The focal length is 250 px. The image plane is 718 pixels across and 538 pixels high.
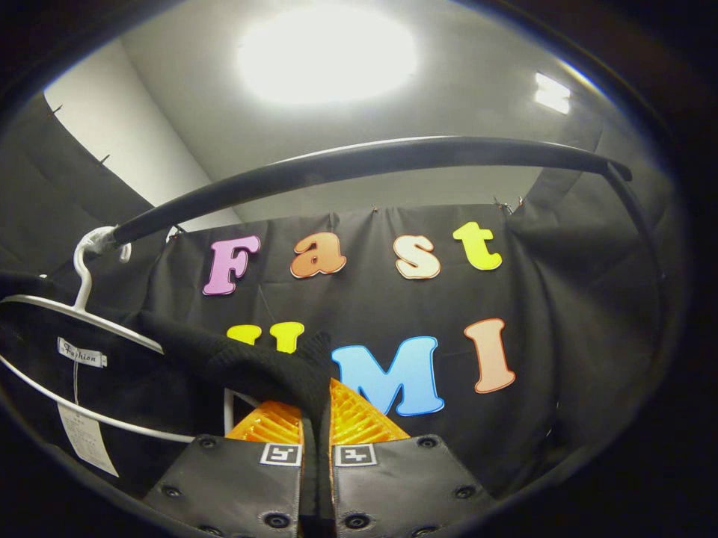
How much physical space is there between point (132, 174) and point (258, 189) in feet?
7.65

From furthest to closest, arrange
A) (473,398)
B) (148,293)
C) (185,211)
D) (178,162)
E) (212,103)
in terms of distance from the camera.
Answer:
(178,162)
(212,103)
(148,293)
(473,398)
(185,211)

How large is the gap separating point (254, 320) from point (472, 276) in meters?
0.83

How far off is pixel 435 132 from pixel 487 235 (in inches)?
58.57

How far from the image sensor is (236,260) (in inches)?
37.38

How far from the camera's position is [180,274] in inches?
35.47

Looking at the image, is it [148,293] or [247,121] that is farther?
[247,121]

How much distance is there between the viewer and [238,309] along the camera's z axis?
2.656 ft

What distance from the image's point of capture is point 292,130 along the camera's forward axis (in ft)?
5.80

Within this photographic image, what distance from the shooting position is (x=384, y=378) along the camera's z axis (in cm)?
65.8

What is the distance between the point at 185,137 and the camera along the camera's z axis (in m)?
1.63

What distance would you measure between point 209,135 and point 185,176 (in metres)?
0.55

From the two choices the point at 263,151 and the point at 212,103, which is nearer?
the point at 212,103

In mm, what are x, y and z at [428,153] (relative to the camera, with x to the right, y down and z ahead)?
(35, -61, 99)

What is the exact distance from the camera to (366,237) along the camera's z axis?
100.5 cm

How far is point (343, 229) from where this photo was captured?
3.416 feet

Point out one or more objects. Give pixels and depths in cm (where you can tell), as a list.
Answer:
- black rail [361, 161]: 10.2 cm
- small sewn label [81, 353]

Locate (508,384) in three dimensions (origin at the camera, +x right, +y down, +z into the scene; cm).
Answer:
(51.4, 41.3, 59.5)
